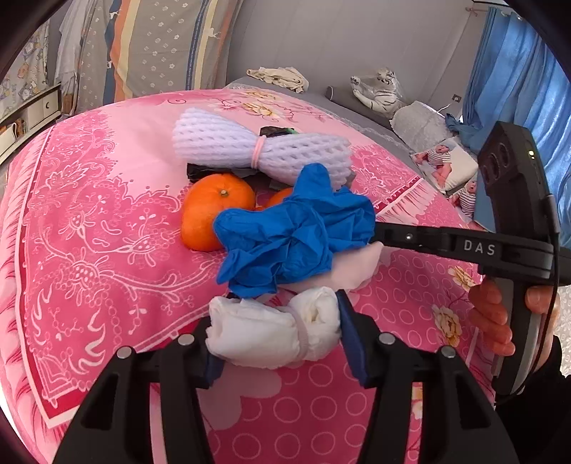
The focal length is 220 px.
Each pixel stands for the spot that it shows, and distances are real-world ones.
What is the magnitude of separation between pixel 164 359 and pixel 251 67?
2.385 m

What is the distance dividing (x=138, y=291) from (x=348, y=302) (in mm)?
117

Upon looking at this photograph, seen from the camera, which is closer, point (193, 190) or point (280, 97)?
point (193, 190)

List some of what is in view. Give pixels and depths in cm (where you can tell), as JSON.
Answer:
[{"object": "white foam net", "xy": [261, 146]}, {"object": "pink bedspread", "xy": [89, 221]}, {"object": "crumpled blue glove", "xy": [297, 236], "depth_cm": 11.6}, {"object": "toy tiger", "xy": [378, 88], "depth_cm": 160.9}]

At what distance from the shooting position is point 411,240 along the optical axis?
141mm

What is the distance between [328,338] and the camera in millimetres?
96

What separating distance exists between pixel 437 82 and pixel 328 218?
292.3 cm

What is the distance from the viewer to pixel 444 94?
60.30 inches

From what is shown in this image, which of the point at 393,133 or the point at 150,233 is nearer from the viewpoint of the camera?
the point at 150,233

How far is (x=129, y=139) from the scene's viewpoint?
0.199m

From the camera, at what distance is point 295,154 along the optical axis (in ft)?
0.504

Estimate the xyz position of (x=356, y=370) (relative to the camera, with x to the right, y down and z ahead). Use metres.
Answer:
(0.028, 0.050, 0.073)

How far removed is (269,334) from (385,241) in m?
0.120

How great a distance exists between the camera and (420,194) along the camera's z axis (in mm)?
342

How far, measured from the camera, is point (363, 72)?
161.7 centimetres

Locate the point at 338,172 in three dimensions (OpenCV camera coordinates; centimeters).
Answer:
(4.1, -5.5, 16.3)

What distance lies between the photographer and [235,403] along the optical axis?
84mm

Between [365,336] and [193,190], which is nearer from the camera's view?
[365,336]
